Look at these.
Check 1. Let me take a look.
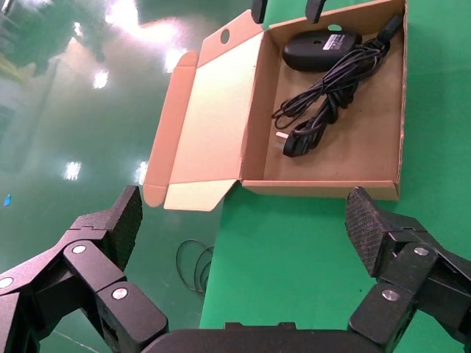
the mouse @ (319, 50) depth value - 16.6 in
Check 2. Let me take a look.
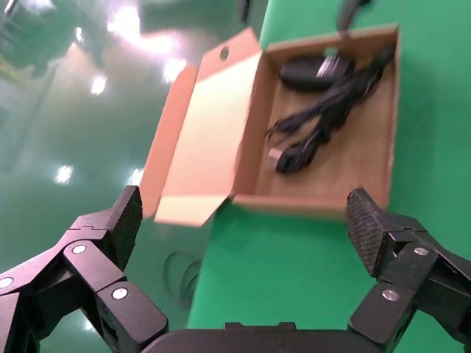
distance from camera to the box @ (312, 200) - 14.8 in
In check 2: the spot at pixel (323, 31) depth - 19.4 in
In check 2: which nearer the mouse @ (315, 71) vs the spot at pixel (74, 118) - the mouse @ (315, 71)
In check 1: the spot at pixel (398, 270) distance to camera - 3.9 in
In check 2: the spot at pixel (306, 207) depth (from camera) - 15.1 in
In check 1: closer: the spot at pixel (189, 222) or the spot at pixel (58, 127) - the spot at pixel (189, 222)
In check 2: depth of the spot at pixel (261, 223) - 17.1 in
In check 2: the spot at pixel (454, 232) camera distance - 13.2 in
